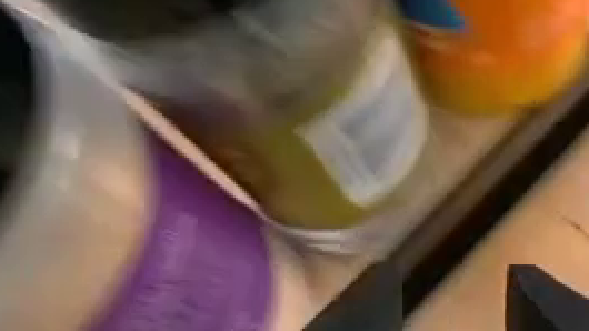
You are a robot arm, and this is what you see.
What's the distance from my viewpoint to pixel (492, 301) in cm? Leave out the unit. 18.8
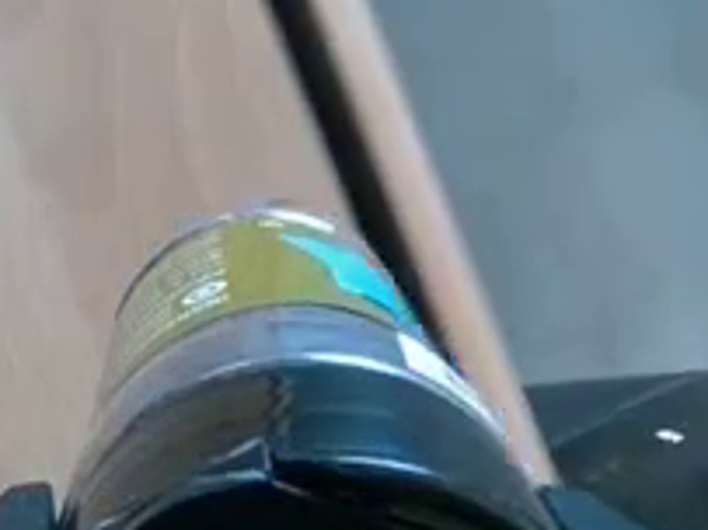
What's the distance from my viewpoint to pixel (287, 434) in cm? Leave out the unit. 8.7
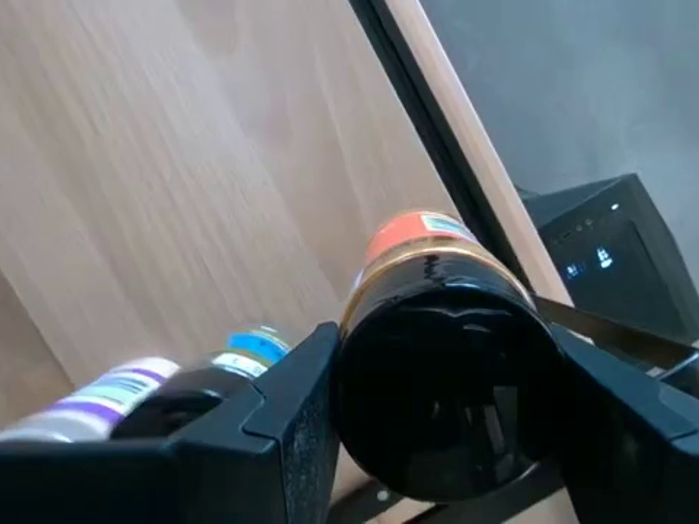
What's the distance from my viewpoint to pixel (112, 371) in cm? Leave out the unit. 21.9
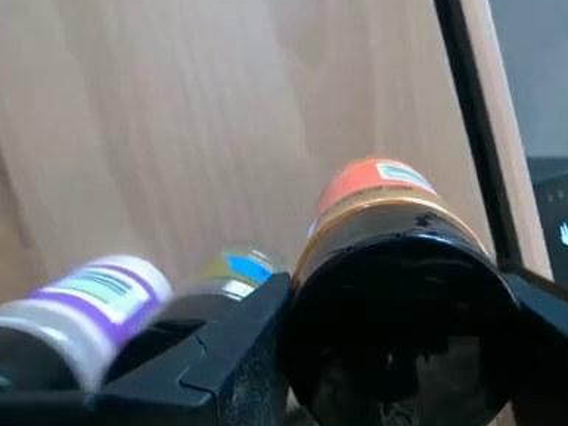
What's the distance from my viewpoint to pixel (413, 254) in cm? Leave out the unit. 8.1
